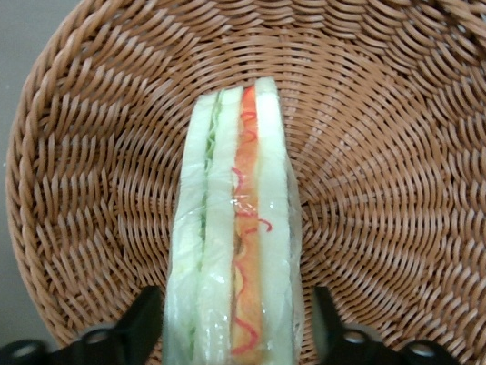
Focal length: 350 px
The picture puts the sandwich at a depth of 14.4 centimeters.
